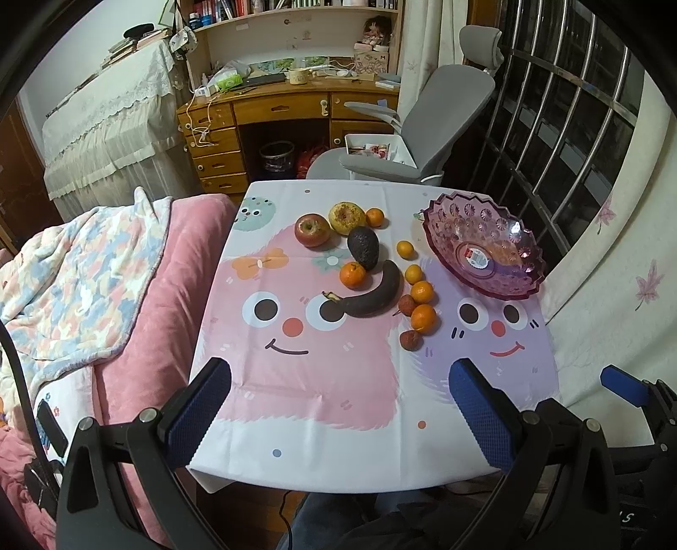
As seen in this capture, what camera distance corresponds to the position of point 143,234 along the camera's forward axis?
70.2cm

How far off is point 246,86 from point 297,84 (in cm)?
30.3

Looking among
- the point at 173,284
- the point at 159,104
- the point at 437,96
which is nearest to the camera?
the point at 173,284

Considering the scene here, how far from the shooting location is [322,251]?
49.4 centimetres

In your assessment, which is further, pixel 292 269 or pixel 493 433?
pixel 292 269

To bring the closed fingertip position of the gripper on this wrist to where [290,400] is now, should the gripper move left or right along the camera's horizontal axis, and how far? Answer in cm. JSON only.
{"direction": "left", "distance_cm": 6.8}

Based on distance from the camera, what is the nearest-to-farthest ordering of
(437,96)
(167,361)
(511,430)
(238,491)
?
(511,430) → (167,361) → (437,96) → (238,491)

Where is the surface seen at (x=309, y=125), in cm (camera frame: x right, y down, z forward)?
(-17.5, -104.8, 145.7)

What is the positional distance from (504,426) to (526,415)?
0.040ft

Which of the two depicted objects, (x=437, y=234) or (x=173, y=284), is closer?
(x=437, y=234)

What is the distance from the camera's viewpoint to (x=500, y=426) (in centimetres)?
6.5

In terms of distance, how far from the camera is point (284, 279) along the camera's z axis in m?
0.461

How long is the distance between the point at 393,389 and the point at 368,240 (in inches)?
9.85

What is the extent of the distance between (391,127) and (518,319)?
1.130 m

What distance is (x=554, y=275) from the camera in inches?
14.62

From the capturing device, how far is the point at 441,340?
397 mm

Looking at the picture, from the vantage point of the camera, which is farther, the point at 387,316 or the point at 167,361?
the point at 167,361

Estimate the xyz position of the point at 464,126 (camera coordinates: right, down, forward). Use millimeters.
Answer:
(340, -428, 536)

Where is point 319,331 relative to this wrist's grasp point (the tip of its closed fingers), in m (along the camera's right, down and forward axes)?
(-0.027, 0.035, 0.278)

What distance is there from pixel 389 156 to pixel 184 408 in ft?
3.665

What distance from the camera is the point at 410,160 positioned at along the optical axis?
2.866 feet

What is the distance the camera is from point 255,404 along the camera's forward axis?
1.129 ft

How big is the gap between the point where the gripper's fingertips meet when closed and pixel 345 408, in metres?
0.255

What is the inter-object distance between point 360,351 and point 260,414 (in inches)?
7.12

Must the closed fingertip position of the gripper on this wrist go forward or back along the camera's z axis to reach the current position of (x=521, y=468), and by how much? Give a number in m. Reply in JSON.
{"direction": "back", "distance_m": 0.085}

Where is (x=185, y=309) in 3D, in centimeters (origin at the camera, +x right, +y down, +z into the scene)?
(-40.0, 6.0, 60.5)

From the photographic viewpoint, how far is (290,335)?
40.5cm
